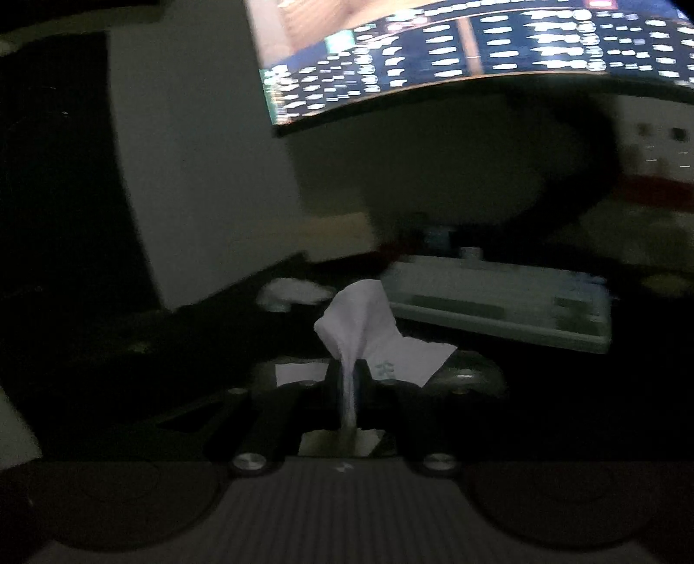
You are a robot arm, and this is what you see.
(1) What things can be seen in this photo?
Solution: A lit screen, a pale keyboard, crumpled white pieces and a dark gripper on a dark desk.
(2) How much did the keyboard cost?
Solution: Can't tell from the photo
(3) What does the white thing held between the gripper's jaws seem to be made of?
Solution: Thin paper or tissue
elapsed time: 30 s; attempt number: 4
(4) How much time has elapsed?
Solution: The elapsed time is 30 s.
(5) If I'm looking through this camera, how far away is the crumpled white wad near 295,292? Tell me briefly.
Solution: The crumpled white wad near 295,292 sits about 19 inches away.
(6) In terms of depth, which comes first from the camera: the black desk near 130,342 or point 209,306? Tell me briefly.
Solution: The black desk near 130,342 sits closer.
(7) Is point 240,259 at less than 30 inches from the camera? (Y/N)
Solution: N.
